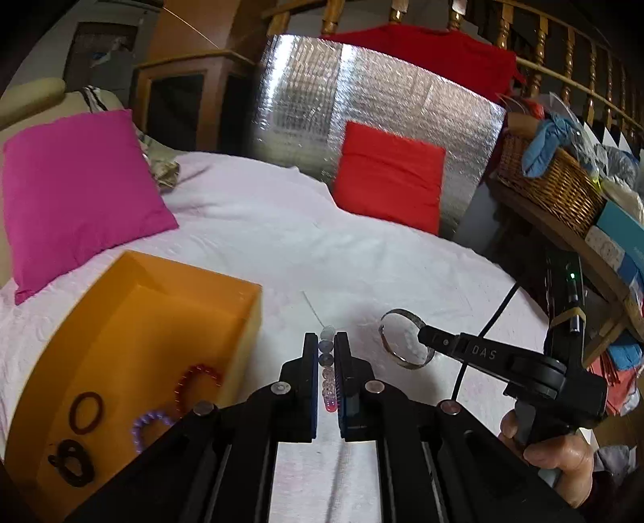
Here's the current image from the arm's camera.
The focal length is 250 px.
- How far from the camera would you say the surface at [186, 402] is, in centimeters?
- 18.6 centimeters
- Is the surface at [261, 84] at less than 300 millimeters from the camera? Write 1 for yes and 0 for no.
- 0
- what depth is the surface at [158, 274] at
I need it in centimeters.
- 26.1 centimeters
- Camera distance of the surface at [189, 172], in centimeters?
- 50.3 centimeters
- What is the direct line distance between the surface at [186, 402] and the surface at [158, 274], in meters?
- 0.162 meters
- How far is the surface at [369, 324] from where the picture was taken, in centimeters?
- 33.0 centimeters
